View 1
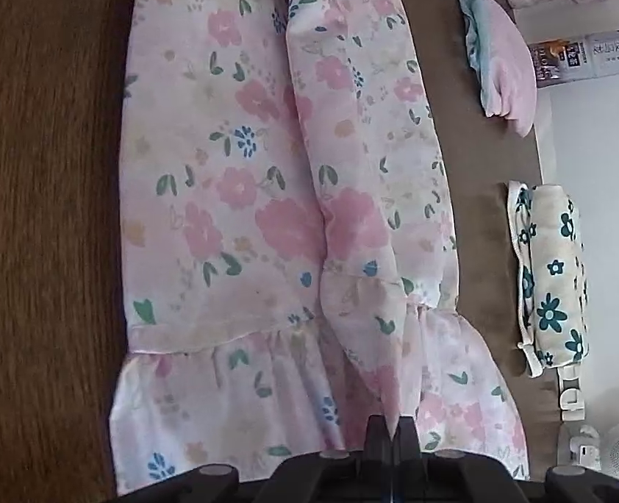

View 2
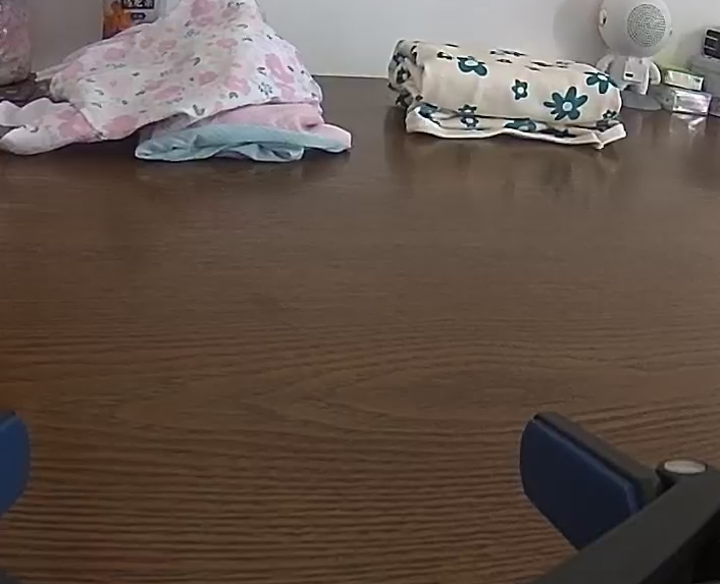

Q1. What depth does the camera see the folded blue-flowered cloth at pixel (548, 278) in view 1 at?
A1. Around 46.4 cm

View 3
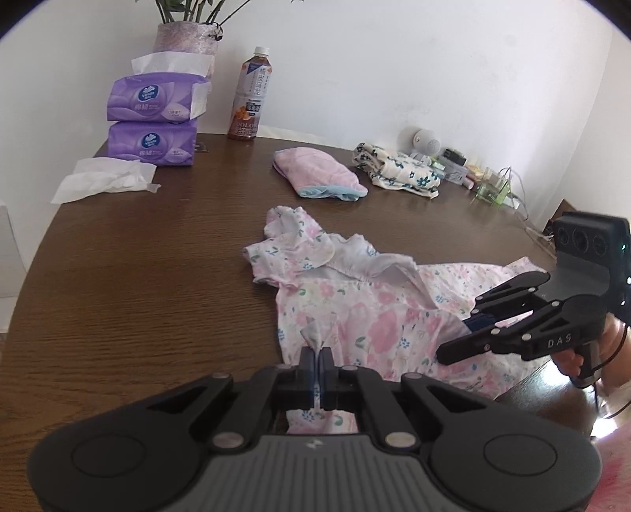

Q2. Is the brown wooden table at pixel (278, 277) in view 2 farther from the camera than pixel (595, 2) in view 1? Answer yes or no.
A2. No

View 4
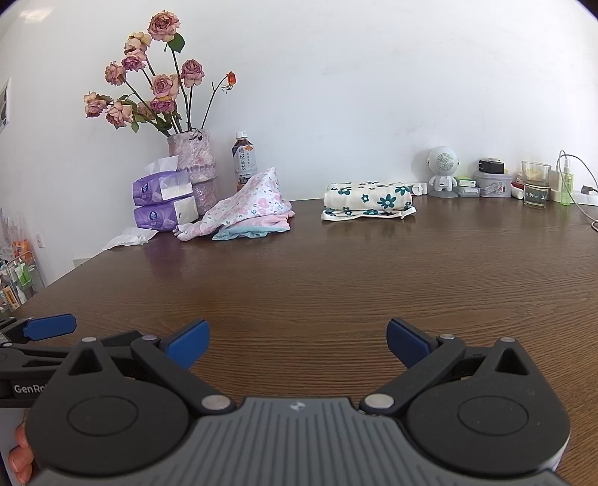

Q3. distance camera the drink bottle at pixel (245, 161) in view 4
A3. Around 70.3 cm

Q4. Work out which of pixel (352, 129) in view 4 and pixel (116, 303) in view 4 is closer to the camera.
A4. Pixel (116, 303) in view 4

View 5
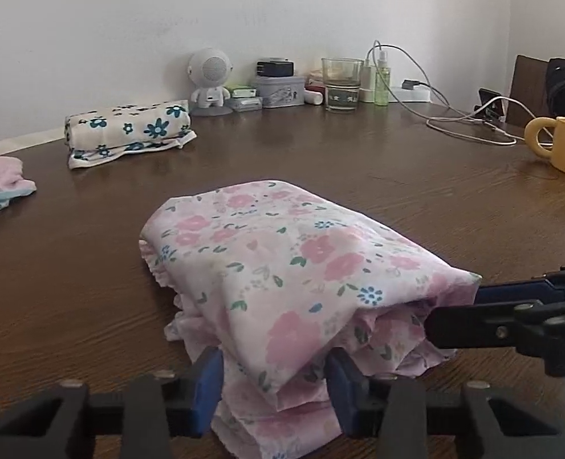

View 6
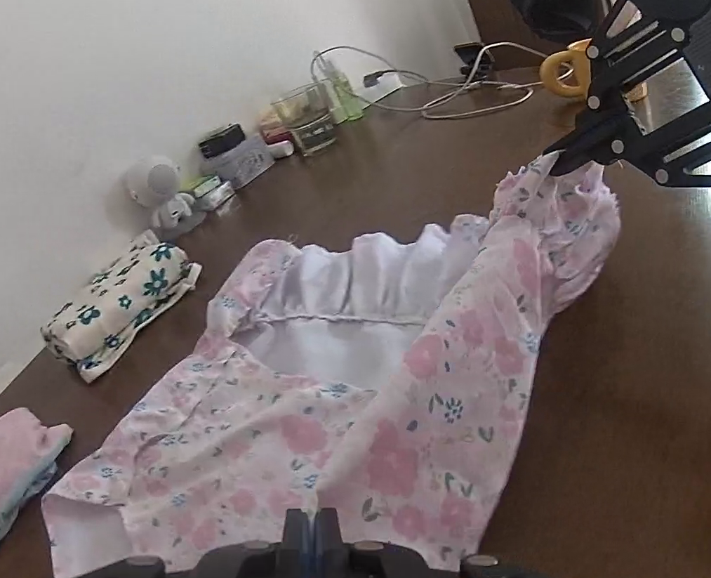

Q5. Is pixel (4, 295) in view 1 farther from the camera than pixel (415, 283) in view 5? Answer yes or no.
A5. No

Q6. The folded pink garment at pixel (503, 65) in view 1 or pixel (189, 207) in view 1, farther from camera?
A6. The folded pink garment at pixel (503, 65) in view 1

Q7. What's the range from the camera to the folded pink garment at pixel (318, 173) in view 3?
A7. Around 41.4 cm

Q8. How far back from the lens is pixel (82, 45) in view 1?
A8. Around 12.9 cm

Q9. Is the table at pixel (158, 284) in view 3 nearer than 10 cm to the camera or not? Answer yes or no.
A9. No

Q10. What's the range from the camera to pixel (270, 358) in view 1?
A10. Around 15.0 cm

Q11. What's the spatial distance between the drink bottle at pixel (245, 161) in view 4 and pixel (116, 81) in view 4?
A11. Around 45.7 cm

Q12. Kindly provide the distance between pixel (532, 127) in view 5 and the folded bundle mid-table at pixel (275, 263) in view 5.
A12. Around 58.4 cm

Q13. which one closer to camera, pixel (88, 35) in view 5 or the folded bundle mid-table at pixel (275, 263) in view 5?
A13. The folded bundle mid-table at pixel (275, 263) in view 5

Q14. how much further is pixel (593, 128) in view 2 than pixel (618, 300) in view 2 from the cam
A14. Around 25.5 cm

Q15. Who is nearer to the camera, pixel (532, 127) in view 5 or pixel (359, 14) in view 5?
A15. Pixel (532, 127) in view 5

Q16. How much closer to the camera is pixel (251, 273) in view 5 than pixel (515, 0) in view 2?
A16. 59.8 cm

